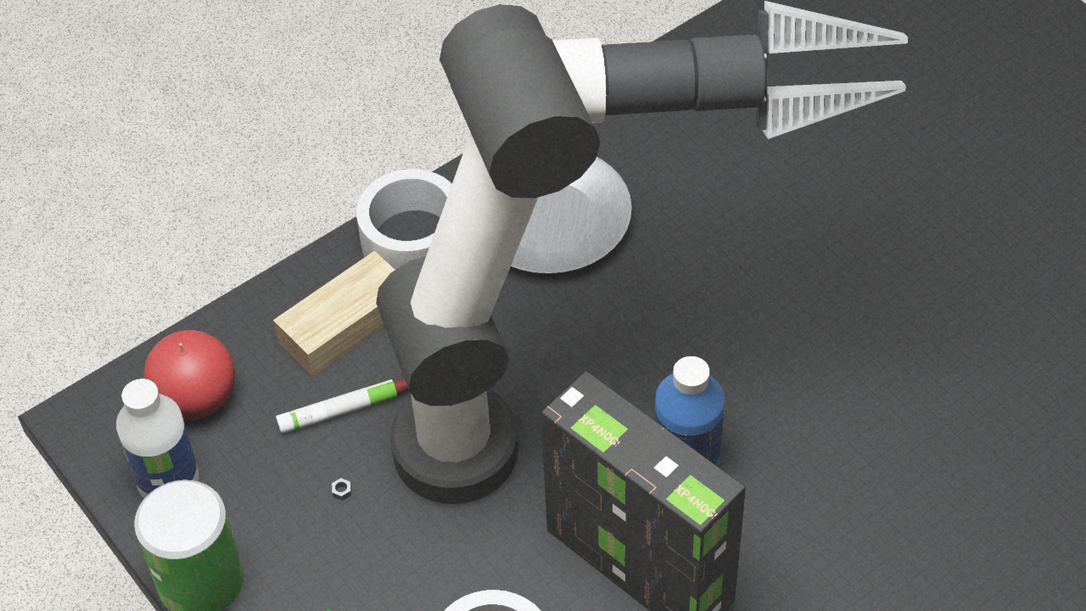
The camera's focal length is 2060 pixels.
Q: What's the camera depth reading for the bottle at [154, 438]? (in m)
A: 1.73 meters.
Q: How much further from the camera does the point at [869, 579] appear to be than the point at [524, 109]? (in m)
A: 0.29 meters.
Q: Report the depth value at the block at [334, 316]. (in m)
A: 1.89 meters.
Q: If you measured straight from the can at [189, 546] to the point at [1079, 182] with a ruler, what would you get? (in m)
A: 0.93 meters.
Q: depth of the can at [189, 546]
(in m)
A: 1.66 meters.
